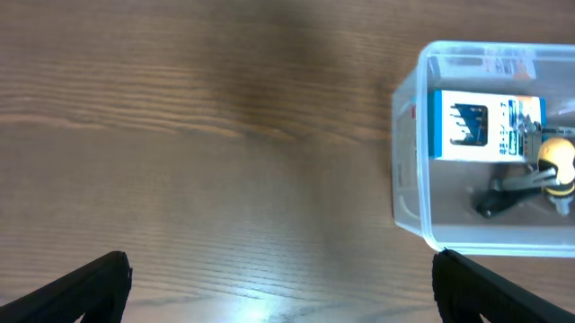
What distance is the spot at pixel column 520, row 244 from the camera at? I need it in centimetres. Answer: 25.5
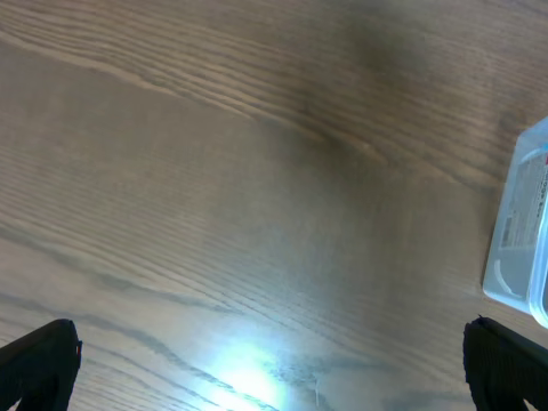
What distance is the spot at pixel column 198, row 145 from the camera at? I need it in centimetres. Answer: 37.2
